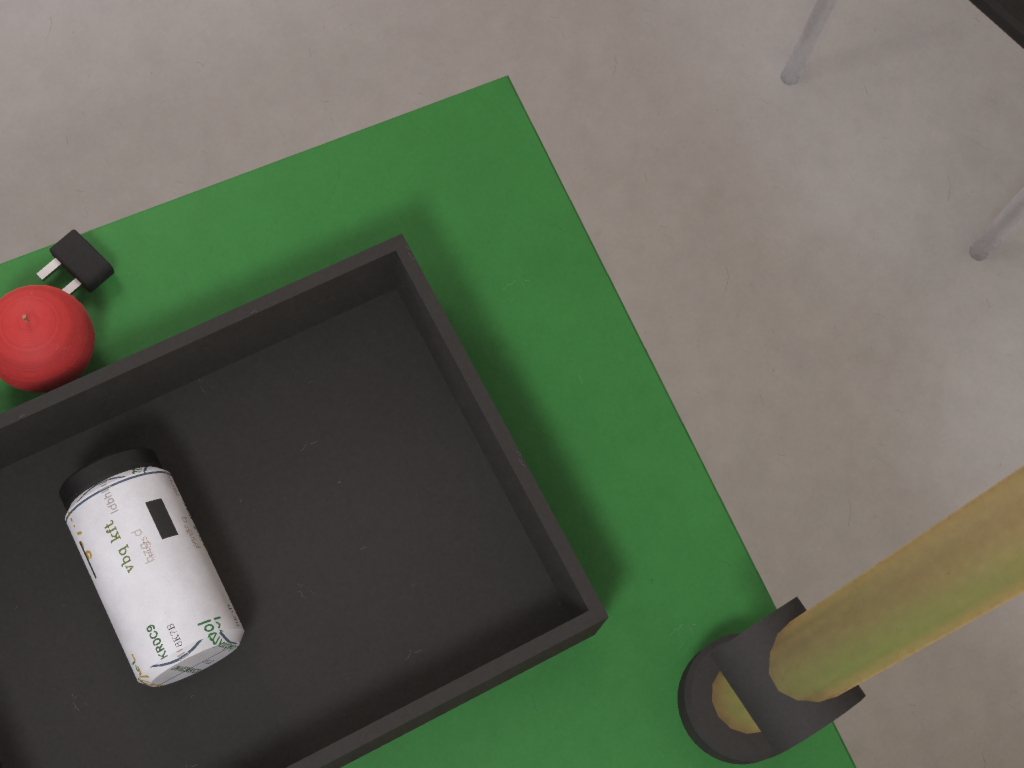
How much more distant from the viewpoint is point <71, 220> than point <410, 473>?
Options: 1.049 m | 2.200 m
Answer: 1.049 m
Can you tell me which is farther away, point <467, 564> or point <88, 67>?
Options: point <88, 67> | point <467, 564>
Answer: point <88, 67>
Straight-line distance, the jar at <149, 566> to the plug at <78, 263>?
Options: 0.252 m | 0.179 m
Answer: 0.252 m
